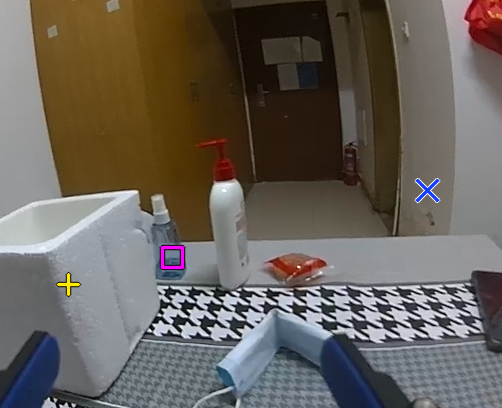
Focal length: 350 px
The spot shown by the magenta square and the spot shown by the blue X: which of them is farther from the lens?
The spot shown by the blue X

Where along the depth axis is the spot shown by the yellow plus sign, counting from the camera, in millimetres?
~245 millimetres

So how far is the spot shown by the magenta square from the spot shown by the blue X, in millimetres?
~1461 millimetres

